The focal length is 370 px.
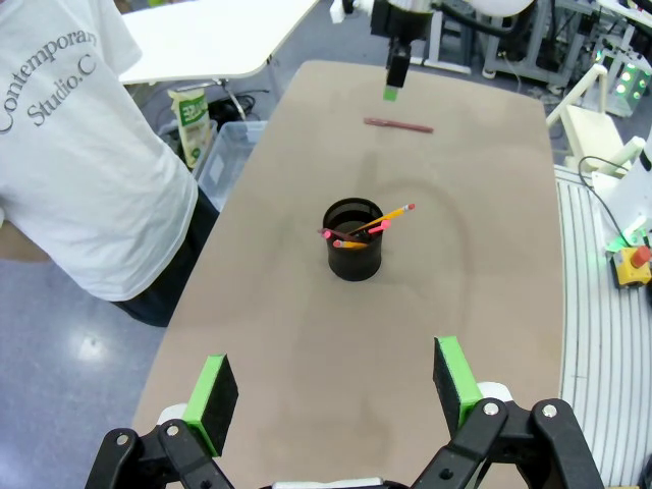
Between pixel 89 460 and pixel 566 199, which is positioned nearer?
pixel 566 199

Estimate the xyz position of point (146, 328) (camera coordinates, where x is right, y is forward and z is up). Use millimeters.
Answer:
(-835, 1541, -344)

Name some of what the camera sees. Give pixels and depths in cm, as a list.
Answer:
- pink-ended pen [379, 228]: 47.2 cm

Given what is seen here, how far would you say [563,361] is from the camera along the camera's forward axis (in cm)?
58.4

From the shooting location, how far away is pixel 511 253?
1.826 feet

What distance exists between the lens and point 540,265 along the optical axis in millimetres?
541

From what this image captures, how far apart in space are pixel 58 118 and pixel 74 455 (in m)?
1.621

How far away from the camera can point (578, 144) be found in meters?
0.945

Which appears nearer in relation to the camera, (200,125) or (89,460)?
(89,460)

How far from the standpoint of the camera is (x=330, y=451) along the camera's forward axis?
440mm

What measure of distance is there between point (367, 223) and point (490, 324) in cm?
23.7

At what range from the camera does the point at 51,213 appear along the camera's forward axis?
48.7 cm

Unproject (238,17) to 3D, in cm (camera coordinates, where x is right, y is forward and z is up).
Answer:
(-29.8, 104.4, 79.3)

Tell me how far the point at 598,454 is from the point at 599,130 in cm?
100.6

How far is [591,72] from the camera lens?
0.913 metres

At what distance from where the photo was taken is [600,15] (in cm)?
164.8

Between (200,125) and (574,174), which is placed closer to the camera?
(574,174)

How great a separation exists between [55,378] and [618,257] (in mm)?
2261
